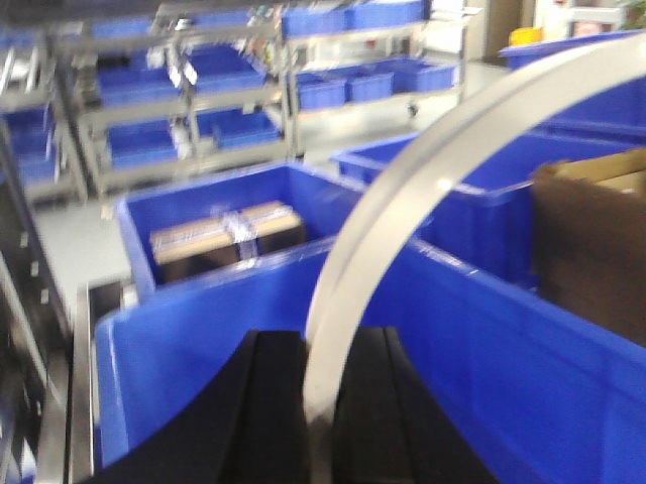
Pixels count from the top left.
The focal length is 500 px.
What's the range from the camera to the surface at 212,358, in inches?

It's about 21.1 in away.

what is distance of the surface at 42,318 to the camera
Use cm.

Somewhere near 73.2 cm.

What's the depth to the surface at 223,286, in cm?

Looks like 52.7 cm.

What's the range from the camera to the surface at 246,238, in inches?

The surface at 246,238 sits about 33.8 in away.

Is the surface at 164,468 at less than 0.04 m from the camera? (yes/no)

no

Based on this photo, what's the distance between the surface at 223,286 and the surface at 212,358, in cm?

Somewhere around 8.0 cm.

